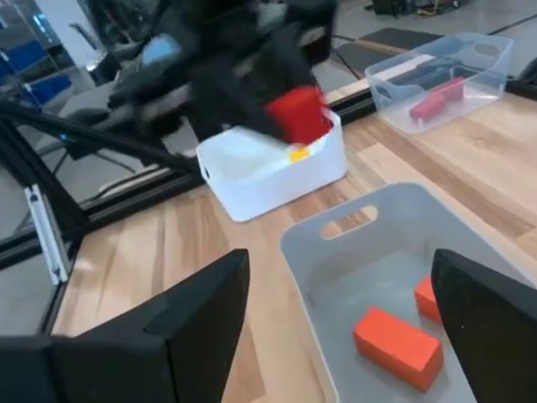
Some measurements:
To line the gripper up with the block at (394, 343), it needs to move five centimetres right.
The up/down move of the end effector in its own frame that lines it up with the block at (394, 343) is thirteen centimetres down.
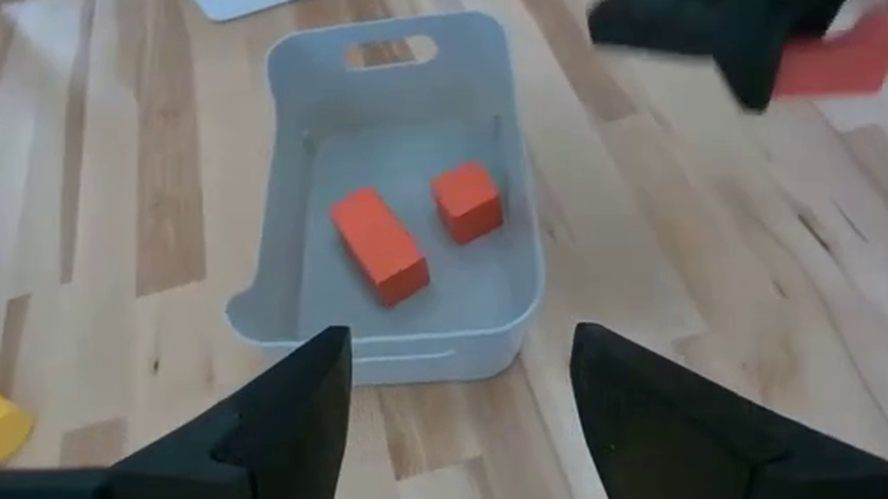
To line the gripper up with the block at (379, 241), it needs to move three centimetres left.
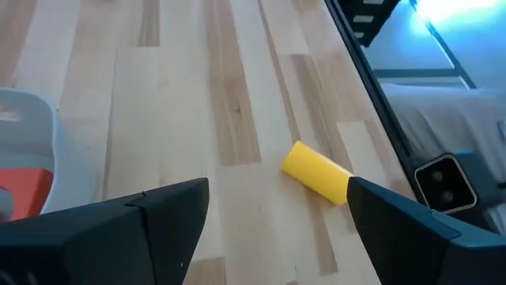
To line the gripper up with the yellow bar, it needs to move three centimetres right.
